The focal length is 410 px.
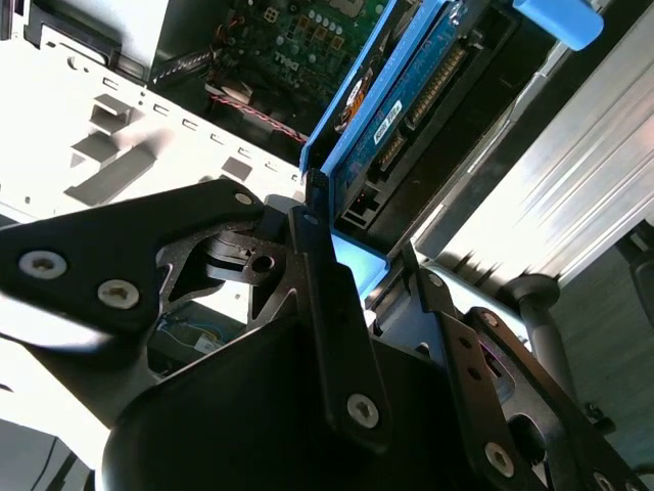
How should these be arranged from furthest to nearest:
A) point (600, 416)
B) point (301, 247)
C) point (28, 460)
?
point (600, 416), point (28, 460), point (301, 247)

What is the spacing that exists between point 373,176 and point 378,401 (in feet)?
0.271

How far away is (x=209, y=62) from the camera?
1.325 feet

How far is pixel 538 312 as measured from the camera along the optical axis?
52.0 cm

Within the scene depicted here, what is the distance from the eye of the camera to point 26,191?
1.795 feet

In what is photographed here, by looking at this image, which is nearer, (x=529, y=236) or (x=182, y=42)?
(x=182, y=42)

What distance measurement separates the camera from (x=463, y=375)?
8.5 cm

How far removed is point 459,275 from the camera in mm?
545

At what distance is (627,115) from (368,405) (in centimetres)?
49.5

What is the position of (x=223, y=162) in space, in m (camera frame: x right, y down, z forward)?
(-0.123, -0.097, 0.485)

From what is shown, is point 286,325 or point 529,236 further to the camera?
point 529,236

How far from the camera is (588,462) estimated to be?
8.5 cm

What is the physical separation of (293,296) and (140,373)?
0.120ft

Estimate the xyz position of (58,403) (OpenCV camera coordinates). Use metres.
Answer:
(-0.042, 0.025, 0.062)

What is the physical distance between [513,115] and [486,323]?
20.2 centimetres

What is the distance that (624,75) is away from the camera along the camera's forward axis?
1.309 ft

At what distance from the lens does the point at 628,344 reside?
167.4cm

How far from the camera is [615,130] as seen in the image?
42.9cm

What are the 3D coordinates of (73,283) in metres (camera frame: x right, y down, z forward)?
(-0.040, 0.007, 0.064)

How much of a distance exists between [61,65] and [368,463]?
326 mm

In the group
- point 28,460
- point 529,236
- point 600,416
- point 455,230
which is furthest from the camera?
point 600,416

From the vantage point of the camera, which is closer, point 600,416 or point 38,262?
point 38,262

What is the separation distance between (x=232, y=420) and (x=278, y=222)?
65mm
